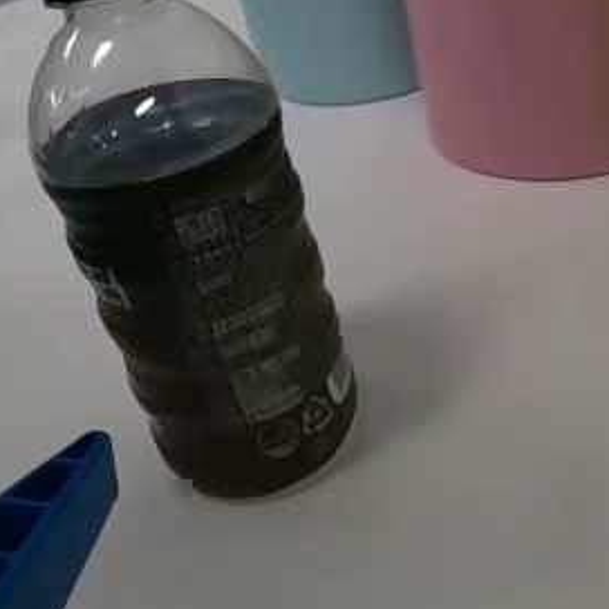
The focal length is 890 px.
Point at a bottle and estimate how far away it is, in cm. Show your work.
Location: (164, 160)
Opposite edges: (68, 237), (283, 142)
Apparent size = sqrt((283 - 68)^2 + (237 - 142)^2) = 235 px
True size ≈ 6.5 cm
Distance from the camera = focal length * true size / apparent size = 890 * 6.5 / 235 = 24.6 cm
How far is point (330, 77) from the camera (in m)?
0.539
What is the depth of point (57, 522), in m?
0.115
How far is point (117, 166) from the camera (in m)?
0.226
